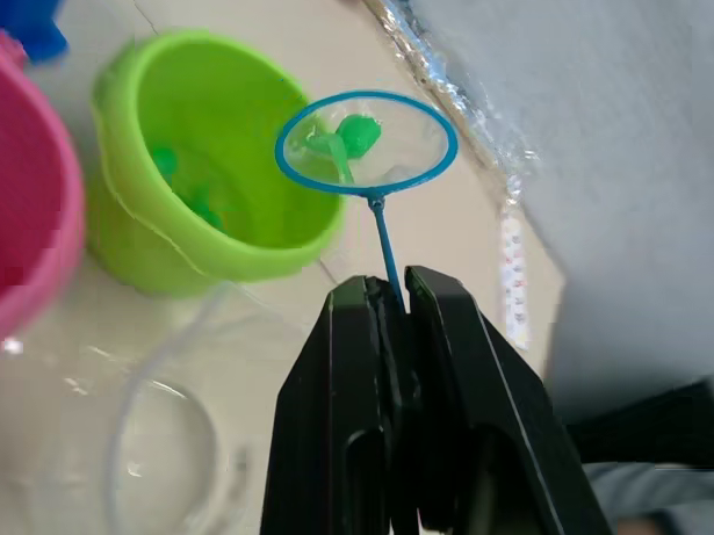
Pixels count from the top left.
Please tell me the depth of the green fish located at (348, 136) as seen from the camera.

0.19 m

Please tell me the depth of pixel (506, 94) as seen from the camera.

0.59 m

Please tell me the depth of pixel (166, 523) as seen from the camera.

0.22 m

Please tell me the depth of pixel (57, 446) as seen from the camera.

0.20 m

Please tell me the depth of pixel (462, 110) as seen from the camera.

0.60 m

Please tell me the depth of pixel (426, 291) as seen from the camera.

0.08 m

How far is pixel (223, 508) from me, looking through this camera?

0.24 m

